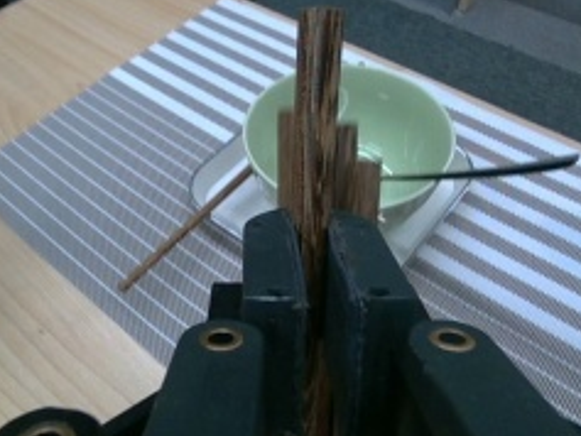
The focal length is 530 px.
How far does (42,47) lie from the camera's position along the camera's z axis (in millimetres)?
481

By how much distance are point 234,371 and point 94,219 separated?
12.71 inches

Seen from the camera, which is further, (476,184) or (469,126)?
(469,126)

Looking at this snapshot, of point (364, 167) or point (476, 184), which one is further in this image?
point (476, 184)

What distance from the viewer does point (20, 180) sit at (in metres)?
0.382

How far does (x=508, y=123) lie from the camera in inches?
16.07

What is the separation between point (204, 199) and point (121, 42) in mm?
222

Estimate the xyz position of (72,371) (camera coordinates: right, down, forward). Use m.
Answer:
(-0.124, 0.087, 0.294)

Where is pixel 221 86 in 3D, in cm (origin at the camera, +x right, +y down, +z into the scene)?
(-5.7, -10.9, 44.0)

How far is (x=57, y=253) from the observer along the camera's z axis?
34.2cm

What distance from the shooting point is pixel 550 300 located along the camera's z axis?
32.0 cm

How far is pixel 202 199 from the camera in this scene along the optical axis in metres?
0.350

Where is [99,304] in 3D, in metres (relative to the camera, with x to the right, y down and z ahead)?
(-0.117, 0.053, 0.319)

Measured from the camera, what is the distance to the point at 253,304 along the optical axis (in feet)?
0.249

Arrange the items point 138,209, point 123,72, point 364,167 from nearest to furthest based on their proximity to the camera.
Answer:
point 364,167, point 138,209, point 123,72

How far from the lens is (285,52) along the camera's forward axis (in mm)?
466

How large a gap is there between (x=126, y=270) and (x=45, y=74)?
23.1 cm

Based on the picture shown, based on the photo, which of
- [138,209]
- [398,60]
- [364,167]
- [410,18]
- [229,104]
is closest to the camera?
[364,167]

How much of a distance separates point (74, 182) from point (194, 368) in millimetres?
351

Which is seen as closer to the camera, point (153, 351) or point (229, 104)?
point (153, 351)

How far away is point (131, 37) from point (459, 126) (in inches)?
11.87

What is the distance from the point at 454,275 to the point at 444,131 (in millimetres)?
87

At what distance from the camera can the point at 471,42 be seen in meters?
1.438
